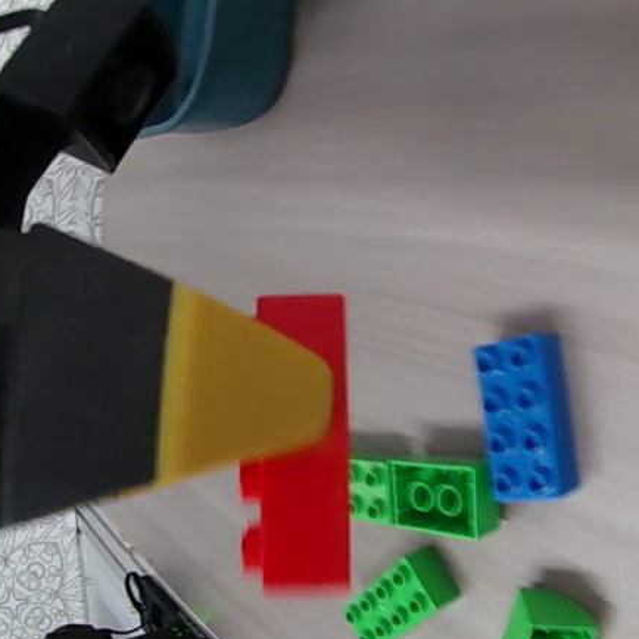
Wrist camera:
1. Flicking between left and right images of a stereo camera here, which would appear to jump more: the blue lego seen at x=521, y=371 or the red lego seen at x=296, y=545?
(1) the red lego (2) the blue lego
1
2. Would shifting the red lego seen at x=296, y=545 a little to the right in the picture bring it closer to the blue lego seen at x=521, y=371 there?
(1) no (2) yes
2
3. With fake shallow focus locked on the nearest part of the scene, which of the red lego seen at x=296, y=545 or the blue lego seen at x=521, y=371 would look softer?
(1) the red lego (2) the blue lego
2
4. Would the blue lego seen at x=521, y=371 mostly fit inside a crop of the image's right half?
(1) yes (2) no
1
